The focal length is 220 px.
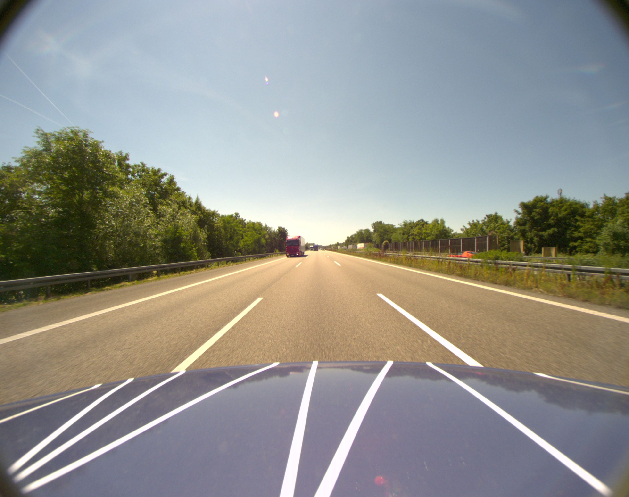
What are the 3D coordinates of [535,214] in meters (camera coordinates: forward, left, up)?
(31.68, -31.50, 5.16)

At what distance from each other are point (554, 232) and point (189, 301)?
42.8 m

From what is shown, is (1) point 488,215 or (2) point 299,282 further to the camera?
(1) point 488,215

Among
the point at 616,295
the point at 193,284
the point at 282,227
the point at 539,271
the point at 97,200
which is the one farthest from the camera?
the point at 282,227

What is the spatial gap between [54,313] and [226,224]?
2673cm

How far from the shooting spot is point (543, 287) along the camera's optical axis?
23.7 ft

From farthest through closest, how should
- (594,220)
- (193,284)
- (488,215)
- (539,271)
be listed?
1. (488,215)
2. (594,220)
3. (193,284)
4. (539,271)

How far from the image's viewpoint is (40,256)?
908cm

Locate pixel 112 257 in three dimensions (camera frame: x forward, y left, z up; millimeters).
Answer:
(12709, 11683, -369)

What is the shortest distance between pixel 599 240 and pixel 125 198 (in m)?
45.4

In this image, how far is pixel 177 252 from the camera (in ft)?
56.8

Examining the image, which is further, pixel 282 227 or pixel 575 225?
pixel 282 227

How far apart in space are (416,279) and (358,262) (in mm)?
11943

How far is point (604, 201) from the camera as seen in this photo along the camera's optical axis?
25340 millimetres

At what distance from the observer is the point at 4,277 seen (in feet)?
27.1

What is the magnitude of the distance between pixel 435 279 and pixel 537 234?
33.2m

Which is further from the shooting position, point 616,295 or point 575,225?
point 575,225

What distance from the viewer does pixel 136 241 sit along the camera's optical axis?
14.3 m

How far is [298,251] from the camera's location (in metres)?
39.8

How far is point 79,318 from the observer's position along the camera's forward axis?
5.73 meters

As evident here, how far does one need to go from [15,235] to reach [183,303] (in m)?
8.44

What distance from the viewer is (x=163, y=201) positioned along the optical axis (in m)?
21.3

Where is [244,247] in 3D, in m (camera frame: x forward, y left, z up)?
(42.51, 13.68, 0.74)
